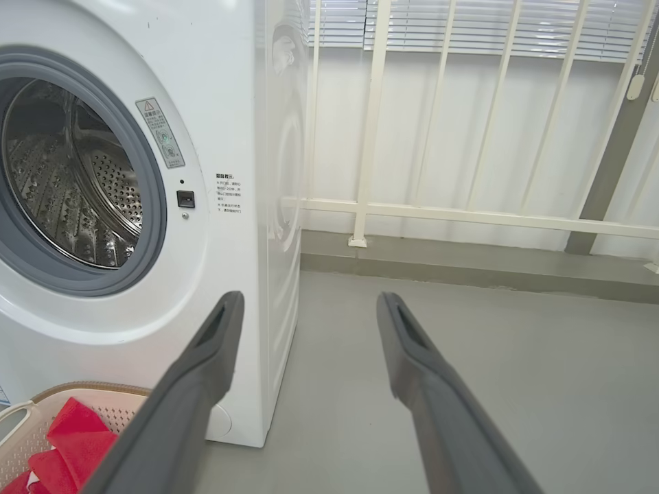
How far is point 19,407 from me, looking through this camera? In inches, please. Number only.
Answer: 18
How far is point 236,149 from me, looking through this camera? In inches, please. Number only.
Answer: 14
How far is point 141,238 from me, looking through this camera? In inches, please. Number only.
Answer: 17
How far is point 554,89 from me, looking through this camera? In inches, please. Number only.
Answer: 44
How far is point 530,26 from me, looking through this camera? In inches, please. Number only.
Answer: 41
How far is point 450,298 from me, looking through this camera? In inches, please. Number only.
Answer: 44
